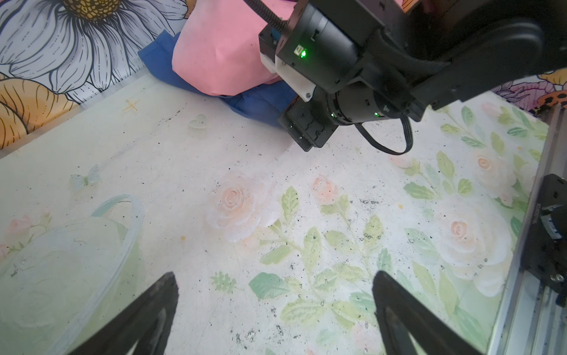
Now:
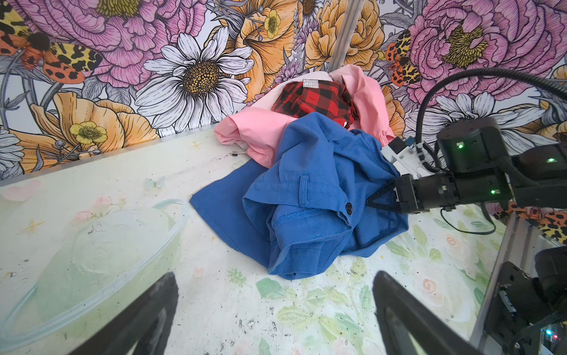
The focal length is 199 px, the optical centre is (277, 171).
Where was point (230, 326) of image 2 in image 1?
[226, 345]
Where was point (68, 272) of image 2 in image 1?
[1, 335]
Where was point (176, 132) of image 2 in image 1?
[101, 90]
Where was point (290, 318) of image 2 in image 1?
[297, 315]
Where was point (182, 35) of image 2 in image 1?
out of view
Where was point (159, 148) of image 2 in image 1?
[79, 123]
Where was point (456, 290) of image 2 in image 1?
[489, 227]
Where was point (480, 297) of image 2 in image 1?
[518, 227]
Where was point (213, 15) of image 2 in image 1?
out of view
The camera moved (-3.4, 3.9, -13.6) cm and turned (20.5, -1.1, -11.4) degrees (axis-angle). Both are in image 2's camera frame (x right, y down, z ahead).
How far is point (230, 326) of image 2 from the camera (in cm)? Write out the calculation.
Same point in image 1: (226, 345)
Lens distortion: small, but non-square pixels can throw off triangulation
Depth ≈ 30.0 cm
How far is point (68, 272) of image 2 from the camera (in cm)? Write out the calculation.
Same point in image 1: (1, 335)
Lens distortion: small, but non-square pixels can throw off triangulation
Depth ≈ 31.1 cm
